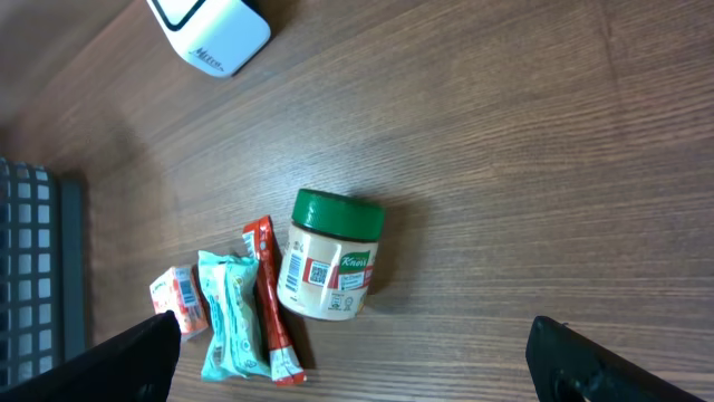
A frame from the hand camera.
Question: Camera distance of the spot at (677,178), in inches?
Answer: 7.7 in or so.

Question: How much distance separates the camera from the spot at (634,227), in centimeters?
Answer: About 20.4 cm from the camera.

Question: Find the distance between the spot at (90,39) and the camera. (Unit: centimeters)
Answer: Close to 59.4 cm.

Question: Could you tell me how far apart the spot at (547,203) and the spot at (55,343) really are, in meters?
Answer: Roughly 0.651 m.

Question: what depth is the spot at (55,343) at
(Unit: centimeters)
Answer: About 51.3 cm from the camera.

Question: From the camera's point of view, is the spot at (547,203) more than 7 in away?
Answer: Yep.

